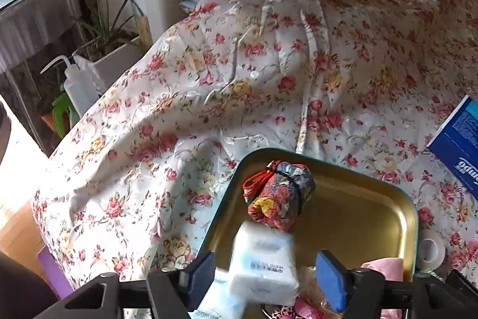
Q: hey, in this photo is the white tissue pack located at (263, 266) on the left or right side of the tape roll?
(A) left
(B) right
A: (A)
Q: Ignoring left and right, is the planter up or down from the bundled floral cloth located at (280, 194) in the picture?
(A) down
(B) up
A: (B)
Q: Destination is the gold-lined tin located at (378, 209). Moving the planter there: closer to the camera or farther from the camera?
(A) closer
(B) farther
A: (A)
